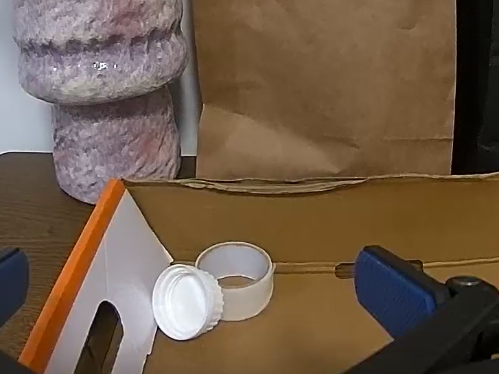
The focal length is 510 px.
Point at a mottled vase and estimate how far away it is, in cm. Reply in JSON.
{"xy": [101, 45], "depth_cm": 33.9}
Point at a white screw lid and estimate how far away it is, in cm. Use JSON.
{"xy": [186, 300], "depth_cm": 26.5}
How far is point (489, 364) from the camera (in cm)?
6.0
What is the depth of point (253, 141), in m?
0.404
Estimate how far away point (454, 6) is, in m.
0.334
